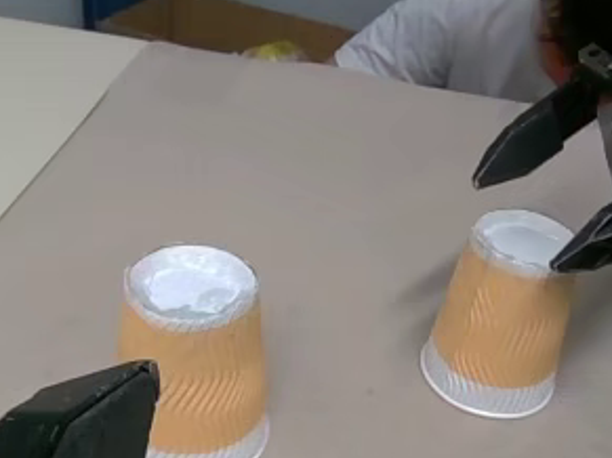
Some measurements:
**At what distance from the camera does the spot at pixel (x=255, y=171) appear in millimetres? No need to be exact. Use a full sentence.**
The estimated depth of the spot at pixel (x=255, y=171) from the camera is 581mm.

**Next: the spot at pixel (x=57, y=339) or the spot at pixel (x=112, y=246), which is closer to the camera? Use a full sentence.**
Checking the spot at pixel (x=57, y=339) against the spot at pixel (x=112, y=246), the one with less depth is the spot at pixel (x=57, y=339).

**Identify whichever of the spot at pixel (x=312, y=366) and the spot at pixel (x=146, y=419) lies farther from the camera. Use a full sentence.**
Of the pair the spot at pixel (x=312, y=366) and the spot at pixel (x=146, y=419), the one farther out is the spot at pixel (x=312, y=366).

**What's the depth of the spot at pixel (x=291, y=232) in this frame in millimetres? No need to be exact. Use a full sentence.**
The camera is separated from the spot at pixel (x=291, y=232) by 518mm.

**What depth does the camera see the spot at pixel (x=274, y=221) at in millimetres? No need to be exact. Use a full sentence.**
The distance from the camera to the spot at pixel (x=274, y=221) is 527mm.

